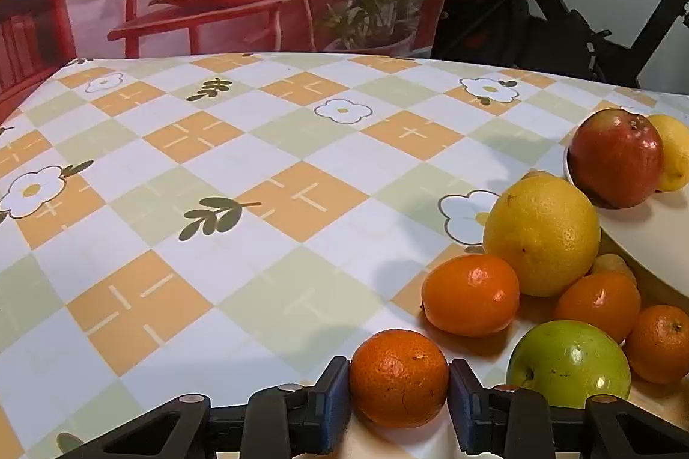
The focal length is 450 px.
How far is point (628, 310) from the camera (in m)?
0.18
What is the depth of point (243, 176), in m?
0.25
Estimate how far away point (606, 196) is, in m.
0.26
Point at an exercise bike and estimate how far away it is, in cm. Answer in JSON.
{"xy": [563, 36], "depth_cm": 108.0}
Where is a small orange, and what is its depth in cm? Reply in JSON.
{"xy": [398, 376], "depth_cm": 13.7}
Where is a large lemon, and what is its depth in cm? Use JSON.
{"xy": [541, 234], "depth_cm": 18.2}
